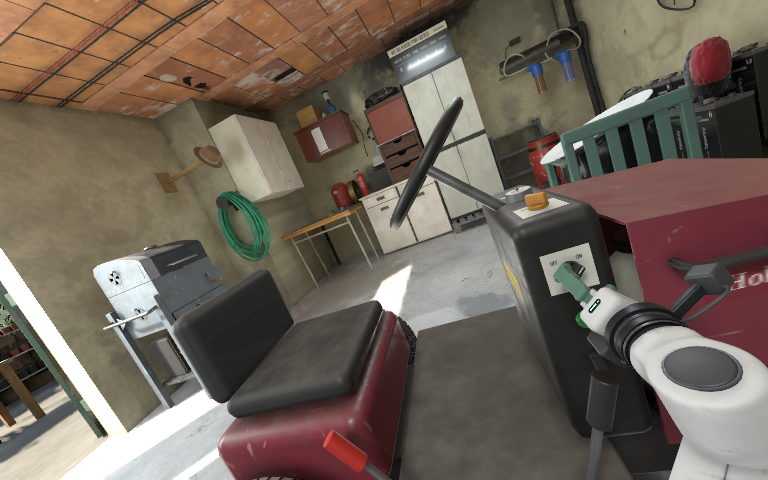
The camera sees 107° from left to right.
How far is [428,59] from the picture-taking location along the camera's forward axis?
11.090 ft

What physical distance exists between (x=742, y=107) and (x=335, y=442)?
2703 millimetres

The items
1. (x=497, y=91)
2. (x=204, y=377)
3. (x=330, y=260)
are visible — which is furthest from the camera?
(x=330, y=260)

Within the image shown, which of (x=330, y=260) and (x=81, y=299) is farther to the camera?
(x=330, y=260)

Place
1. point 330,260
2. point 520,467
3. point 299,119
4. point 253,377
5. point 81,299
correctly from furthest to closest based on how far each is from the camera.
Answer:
1. point 330,260
2. point 299,119
3. point 81,299
4. point 253,377
5. point 520,467

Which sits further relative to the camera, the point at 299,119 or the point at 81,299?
the point at 299,119

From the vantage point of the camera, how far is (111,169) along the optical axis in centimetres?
260.0

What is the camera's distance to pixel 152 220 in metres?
2.790

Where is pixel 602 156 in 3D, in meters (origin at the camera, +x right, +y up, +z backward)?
(1.161, 0.444, -1.527)

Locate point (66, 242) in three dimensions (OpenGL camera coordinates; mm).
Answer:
(-2366, -19, -2140)

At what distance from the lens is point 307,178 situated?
4.538 metres

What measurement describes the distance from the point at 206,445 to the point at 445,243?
9.145ft

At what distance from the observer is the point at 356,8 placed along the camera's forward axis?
273.8cm

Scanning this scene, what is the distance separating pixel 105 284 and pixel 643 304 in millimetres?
2849

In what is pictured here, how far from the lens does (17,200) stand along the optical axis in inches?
77.73

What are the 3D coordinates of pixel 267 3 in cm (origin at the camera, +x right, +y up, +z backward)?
(-90.7, 184.2, -223.7)

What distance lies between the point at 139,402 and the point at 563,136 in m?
3.427

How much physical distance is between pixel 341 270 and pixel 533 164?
114.87 inches

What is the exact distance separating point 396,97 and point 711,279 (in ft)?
12.245

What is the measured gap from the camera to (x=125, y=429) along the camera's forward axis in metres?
2.097

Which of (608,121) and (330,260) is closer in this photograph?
(608,121)

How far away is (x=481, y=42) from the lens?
363.3 centimetres

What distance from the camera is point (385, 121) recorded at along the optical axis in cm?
364.2
